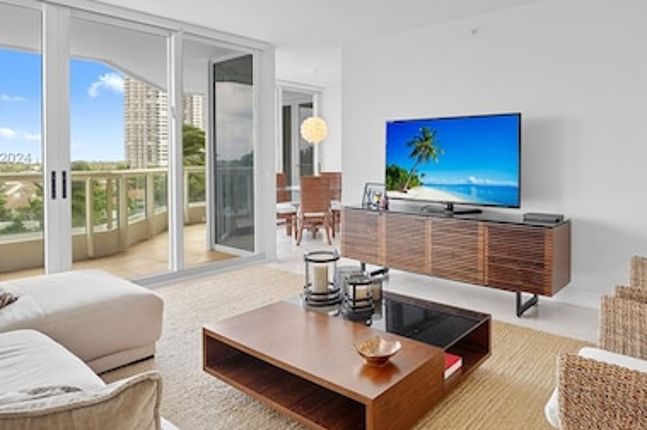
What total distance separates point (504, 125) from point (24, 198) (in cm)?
381

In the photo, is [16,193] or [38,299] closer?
[38,299]

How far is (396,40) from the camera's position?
4.44 metres

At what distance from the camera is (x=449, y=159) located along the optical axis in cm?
392

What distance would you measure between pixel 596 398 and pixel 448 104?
3236mm

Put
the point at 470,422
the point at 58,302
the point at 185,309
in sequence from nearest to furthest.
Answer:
the point at 470,422, the point at 58,302, the point at 185,309

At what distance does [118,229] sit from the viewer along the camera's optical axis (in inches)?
186

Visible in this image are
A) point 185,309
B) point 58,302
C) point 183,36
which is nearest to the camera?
point 58,302

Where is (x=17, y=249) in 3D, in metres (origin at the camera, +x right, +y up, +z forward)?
(-2.44, -0.25, 4.02)

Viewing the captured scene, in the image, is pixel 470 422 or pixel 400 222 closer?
pixel 470 422

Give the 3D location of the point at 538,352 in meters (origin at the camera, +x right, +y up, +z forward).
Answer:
(1.28, -0.79, 2.76)

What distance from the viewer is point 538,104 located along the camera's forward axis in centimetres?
358

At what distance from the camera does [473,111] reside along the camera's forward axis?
395cm

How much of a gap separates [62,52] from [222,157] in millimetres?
1837

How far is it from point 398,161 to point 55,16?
10.0ft

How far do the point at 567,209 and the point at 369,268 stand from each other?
198 centimetres

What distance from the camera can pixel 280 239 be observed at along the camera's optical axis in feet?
22.0

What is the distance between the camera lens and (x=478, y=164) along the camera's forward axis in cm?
374

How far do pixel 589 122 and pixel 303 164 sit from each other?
17.5 feet

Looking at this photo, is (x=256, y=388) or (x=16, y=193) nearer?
(x=256, y=388)

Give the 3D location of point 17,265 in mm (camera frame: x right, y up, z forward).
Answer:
(-2459, -372, 4070)

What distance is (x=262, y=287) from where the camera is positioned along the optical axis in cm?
426

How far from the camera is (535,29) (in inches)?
139
